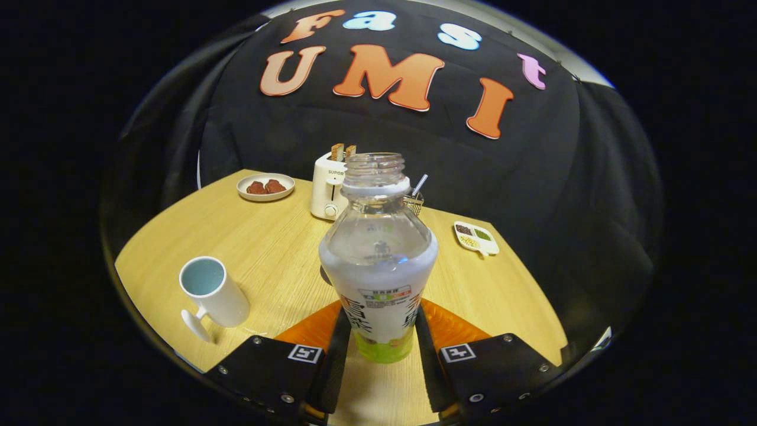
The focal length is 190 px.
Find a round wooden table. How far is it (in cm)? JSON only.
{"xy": [260, 243], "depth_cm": 33.3}
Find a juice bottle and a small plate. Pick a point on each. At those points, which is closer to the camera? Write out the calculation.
Juice bottle: pixel (378, 260), depth ≈ 7.8 cm
Small plate: pixel (266, 187), depth ≈ 53.4 cm
Compare the depths: 7.8 < 53.4
Closer: juice bottle
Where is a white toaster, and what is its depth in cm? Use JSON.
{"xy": [327, 192], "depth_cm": 43.0}
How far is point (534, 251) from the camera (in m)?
0.776
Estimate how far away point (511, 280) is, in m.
0.399
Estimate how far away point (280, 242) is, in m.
0.353
